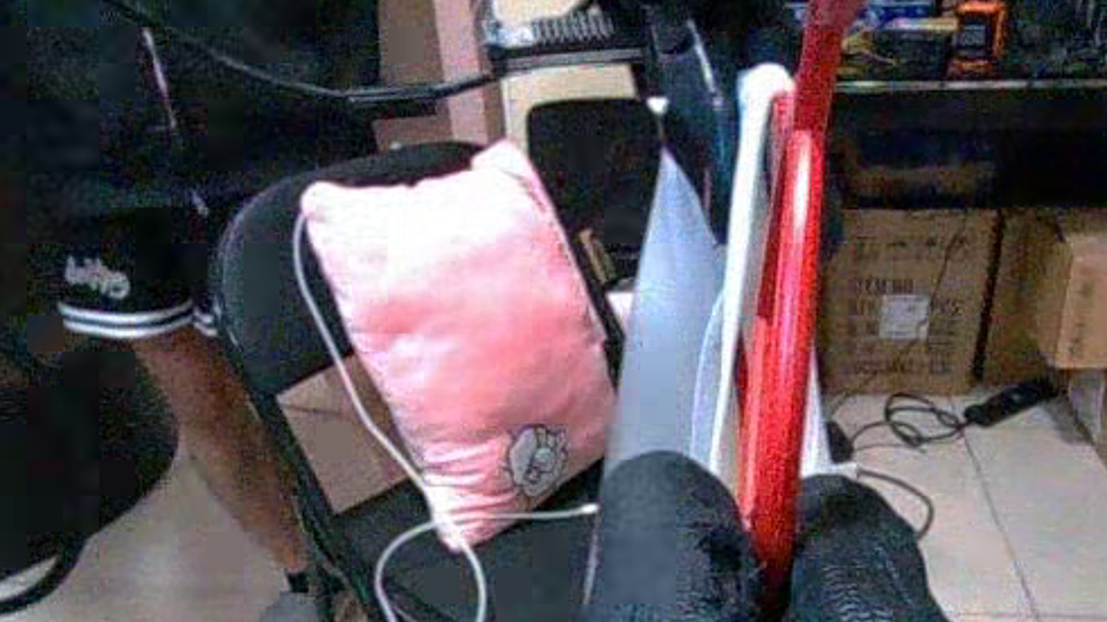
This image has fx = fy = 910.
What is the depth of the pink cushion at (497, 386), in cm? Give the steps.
Physical size ~ 33.6 cm
Edges: (414, 184), (544, 499)
Size in pixels = sqrt((544 - 414)**2 + (499 - 184)**2) = 341 px
Depth = focal length * physical size / size in pixels = 910 * 33.6 / 341 = 89.7 cm
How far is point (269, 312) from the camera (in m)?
0.83
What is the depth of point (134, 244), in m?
0.99
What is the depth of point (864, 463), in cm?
161.4
